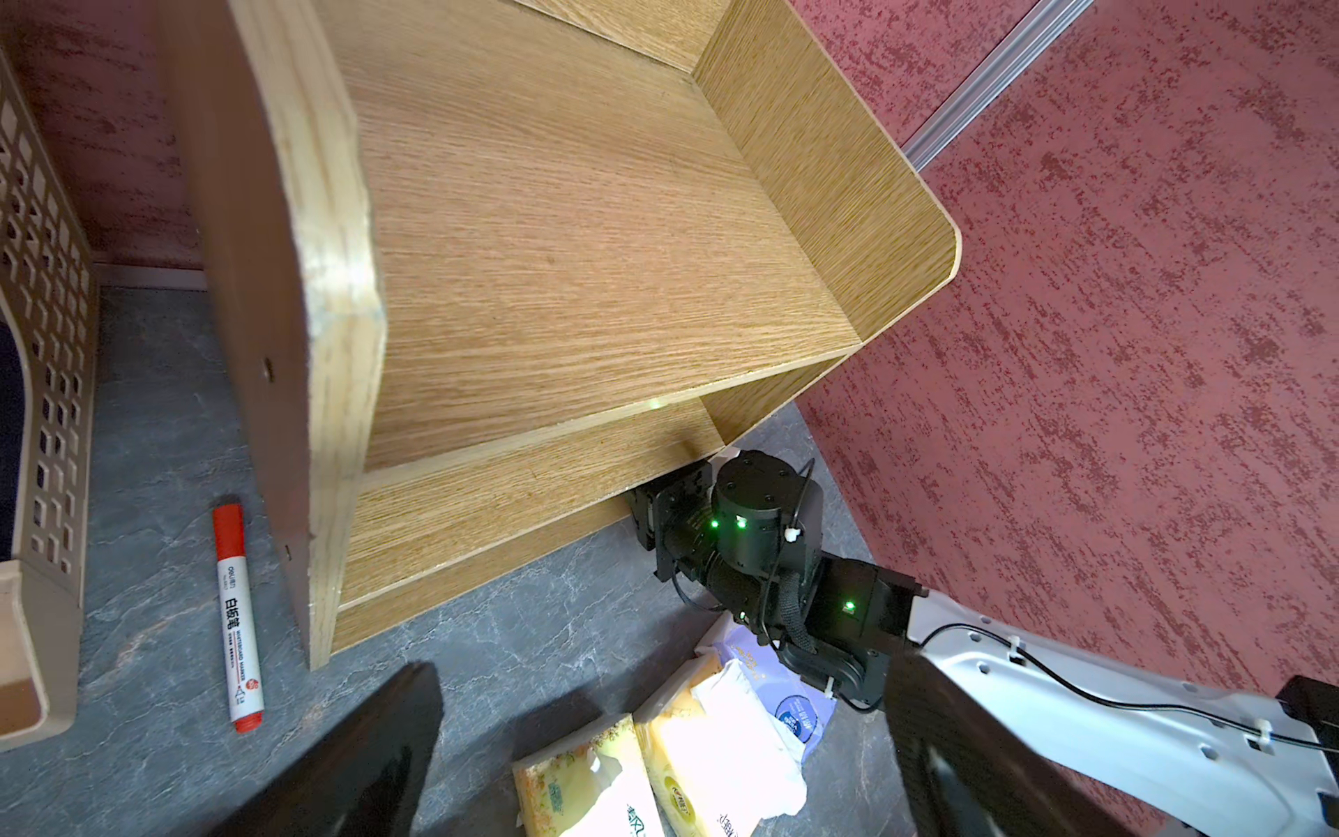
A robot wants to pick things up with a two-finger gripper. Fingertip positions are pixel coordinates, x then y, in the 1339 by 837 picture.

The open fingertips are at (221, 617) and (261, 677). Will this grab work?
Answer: No

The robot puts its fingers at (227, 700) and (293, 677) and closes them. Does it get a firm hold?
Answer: No

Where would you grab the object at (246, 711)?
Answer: [[198, 626], [274, 604]]

